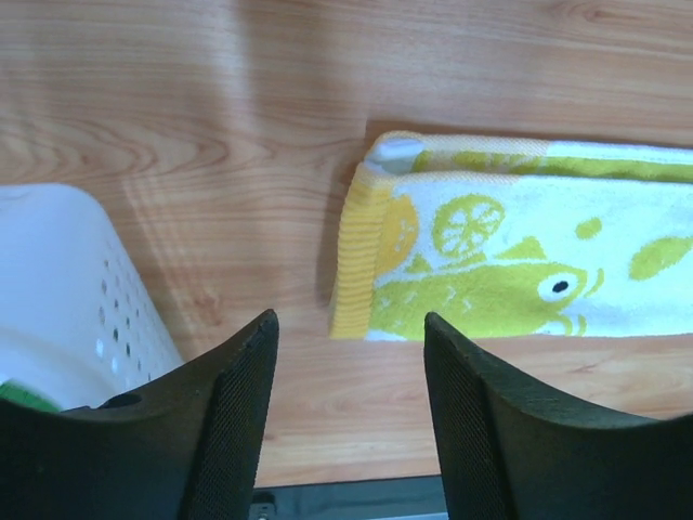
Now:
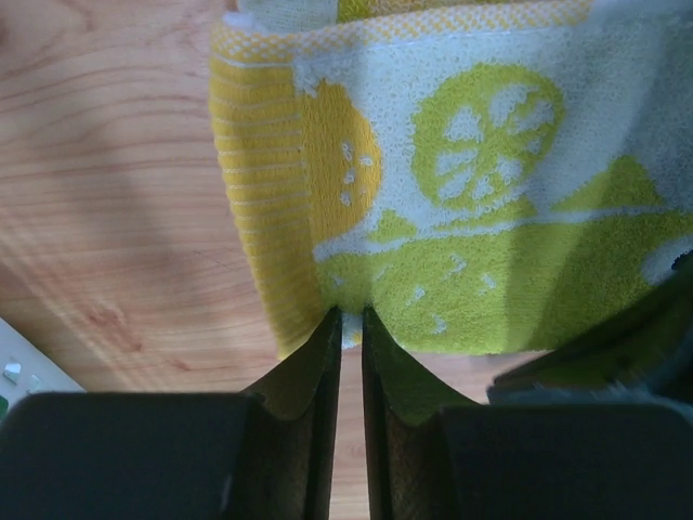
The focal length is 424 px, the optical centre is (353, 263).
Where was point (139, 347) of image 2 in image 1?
[218, 322]
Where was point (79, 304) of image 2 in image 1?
[193, 293]
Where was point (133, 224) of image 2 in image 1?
[250, 248]
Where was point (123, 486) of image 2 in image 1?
on the gripper
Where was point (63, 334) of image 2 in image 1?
[172, 311]
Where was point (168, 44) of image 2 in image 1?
[306, 167]
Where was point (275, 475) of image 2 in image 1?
on the gripper
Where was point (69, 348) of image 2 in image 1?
[171, 321]
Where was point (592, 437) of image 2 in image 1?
on the gripper
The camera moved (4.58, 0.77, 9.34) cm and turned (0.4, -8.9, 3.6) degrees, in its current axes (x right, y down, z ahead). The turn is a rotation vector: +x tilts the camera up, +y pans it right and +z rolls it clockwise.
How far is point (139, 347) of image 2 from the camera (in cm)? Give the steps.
Same point in image 1: (218, 322)
Lens distortion: small
Without the rotation = (218, 322) rotated by (-0.4, 8.9, -3.6) degrees = (291, 329)
Shift in x = 291 - 139 = 152 px
Pixels from centre = 291 - 353 = -62 px
Depth = (focal length * move right - pixels from centre * move ahead) / shift = (424 * 4.58 - (-62) * 9.34) / 152 = (1941.92 - (-579.08)) / 152 = 2521 / 152 = 16.6 cm
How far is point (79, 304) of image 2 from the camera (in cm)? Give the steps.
Same point in image 1: (193, 293)
Lens distortion: small
Without the rotation = (193, 293) rotated by (-0.4, 8.9, -3.6) degrees = (267, 302)
Shift in x = 267 - 79 = 188 px
Pixels from centre = 267 - 353 = -86 px
Depth = (focal length * move right - pixels from centre * move ahead) / shift = (424 * 4.58 - (-86) * 9.34) / 188 = (1941.92 - (-803.24)) / 188 = 2745.16 / 188 = 14.6 cm
